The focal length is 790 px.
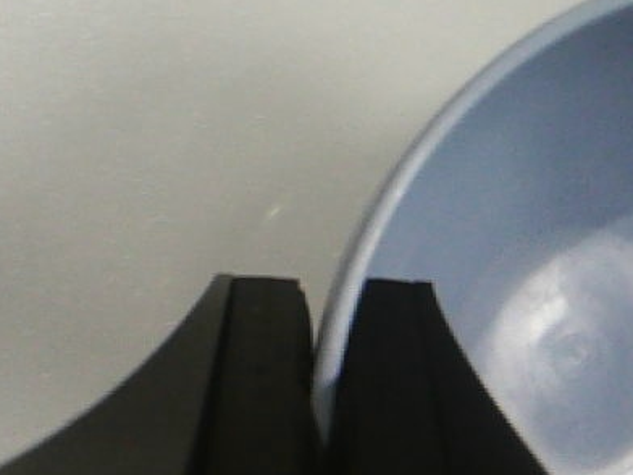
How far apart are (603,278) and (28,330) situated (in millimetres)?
176

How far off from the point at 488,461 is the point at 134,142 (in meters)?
0.203

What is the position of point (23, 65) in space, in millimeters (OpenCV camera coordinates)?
(-96, -56, 257)

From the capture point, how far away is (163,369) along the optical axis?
91mm

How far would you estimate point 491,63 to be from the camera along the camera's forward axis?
0.131 meters

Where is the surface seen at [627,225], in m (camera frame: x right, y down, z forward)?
(0.066, -0.003, 0.168)

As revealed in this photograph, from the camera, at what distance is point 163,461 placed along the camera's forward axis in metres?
0.074

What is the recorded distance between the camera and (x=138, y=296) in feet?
0.856

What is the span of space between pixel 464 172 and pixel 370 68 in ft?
0.450

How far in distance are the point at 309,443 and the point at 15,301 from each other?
19.6 centimetres

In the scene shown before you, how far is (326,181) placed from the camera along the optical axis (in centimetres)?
27.0

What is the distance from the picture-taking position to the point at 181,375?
89 millimetres

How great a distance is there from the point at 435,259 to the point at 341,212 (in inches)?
4.68

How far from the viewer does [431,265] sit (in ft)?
0.501

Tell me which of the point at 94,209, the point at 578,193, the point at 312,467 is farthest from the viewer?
the point at 94,209

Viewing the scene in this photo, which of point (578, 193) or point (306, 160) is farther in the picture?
point (306, 160)

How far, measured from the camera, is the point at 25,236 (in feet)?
0.841

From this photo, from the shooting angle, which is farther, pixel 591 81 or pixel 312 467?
pixel 591 81

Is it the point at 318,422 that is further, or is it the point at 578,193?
the point at 578,193

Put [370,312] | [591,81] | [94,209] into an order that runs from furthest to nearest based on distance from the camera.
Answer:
[94,209] > [591,81] > [370,312]

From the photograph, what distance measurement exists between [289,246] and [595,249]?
4.73 inches

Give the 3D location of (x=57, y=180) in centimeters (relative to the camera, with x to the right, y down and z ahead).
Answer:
(-8.4, -1.9, 25.8)

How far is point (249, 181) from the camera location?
0.266m
